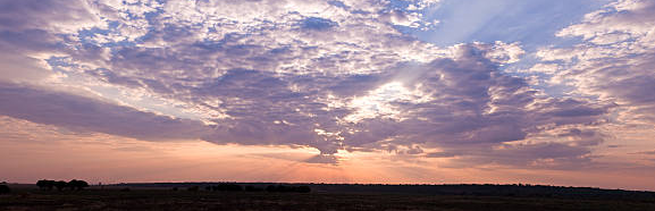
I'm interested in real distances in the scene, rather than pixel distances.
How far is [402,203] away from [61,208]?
166 feet

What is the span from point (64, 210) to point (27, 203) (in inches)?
473

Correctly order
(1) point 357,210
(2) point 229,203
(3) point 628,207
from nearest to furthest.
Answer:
(1) point 357,210 → (2) point 229,203 → (3) point 628,207

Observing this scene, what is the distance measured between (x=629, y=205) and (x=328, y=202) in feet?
188

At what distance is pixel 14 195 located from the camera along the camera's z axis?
69706 mm

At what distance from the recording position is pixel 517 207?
6848 cm

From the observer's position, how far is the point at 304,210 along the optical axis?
4927 cm

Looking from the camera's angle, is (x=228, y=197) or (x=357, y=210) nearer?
(x=357, y=210)

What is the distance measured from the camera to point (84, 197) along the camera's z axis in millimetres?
65486

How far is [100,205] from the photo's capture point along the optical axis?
163ft

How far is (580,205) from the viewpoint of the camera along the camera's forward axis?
7303 centimetres

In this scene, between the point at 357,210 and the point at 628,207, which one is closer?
the point at 357,210

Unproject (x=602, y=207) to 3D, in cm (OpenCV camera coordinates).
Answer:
(4774, 1786, 7121)

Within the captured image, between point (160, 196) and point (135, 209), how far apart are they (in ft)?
104

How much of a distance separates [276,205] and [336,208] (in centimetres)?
895

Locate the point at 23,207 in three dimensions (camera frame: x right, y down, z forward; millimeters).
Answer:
(-33843, 11424, 44368)

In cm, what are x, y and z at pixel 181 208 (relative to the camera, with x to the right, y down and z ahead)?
(-1796, 1273, 4925)

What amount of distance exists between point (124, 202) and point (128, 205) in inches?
279

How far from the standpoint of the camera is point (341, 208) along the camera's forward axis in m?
54.5

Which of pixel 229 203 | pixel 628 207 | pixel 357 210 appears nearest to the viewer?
pixel 357 210

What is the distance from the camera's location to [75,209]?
1752 inches

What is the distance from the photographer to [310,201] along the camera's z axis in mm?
70653

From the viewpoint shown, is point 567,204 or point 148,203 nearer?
point 148,203
